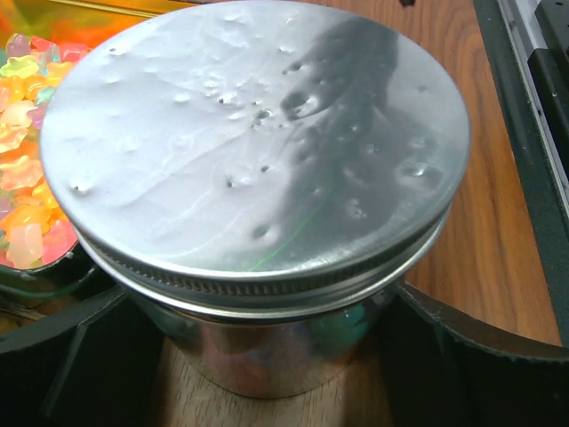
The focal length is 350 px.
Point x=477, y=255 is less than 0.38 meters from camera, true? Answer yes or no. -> yes
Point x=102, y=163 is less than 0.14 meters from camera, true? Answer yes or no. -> yes
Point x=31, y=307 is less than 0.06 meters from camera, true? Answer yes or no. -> no
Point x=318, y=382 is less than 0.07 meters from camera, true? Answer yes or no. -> no
